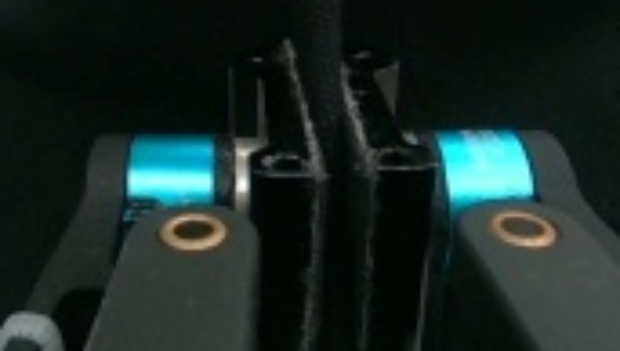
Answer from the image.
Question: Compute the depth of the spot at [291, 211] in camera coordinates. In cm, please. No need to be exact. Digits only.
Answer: 9

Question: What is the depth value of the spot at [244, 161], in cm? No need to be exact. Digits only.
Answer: 9

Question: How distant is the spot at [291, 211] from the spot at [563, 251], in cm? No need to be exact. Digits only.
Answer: 3

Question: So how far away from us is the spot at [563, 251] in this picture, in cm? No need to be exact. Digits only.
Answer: 7

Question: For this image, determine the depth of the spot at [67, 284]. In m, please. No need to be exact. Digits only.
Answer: 0.07

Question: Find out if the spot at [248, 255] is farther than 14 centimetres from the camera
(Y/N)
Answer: N

